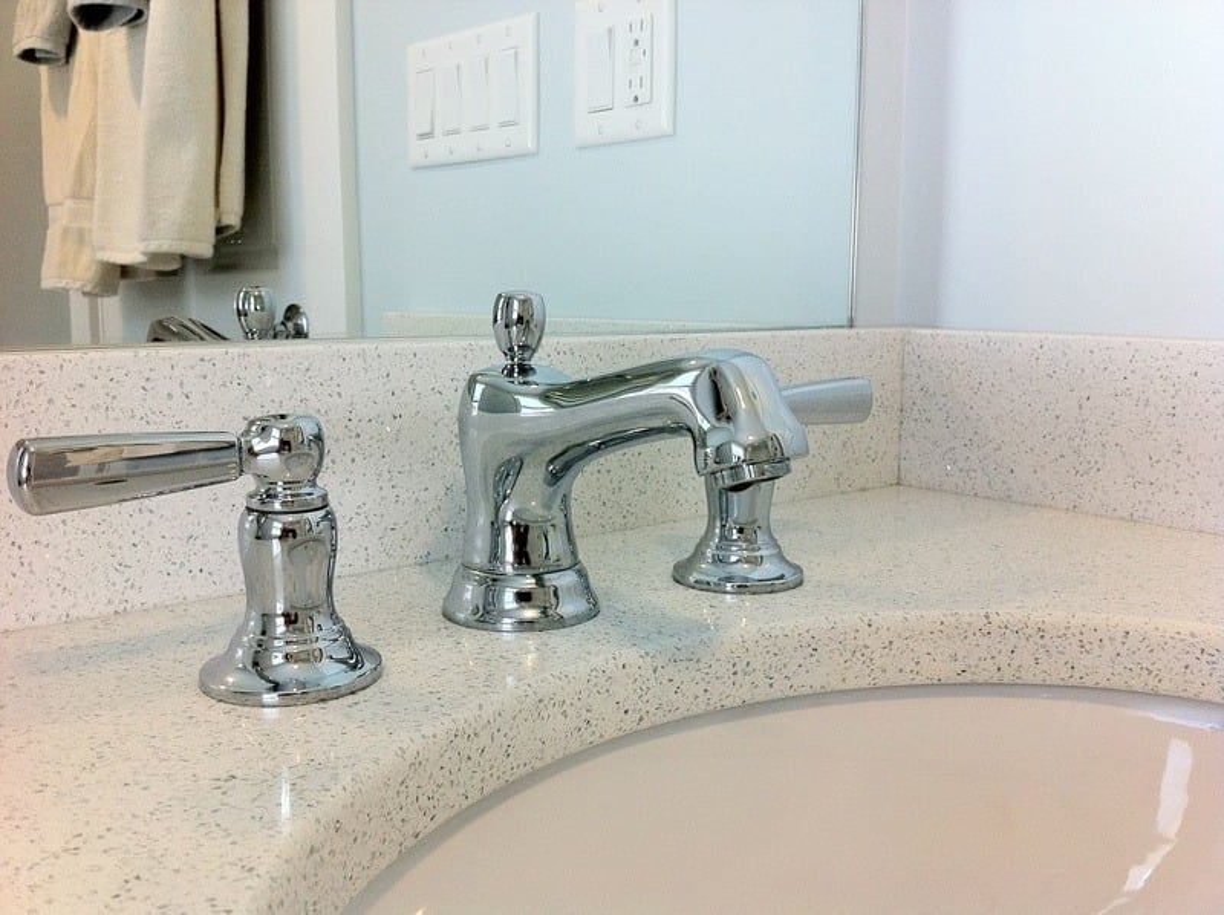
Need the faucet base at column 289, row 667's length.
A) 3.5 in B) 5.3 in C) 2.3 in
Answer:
C
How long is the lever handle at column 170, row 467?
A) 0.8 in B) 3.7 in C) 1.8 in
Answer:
B
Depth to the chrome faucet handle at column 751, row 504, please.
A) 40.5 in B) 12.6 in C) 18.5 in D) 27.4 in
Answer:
D
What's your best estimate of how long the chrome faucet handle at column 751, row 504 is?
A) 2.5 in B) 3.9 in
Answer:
B
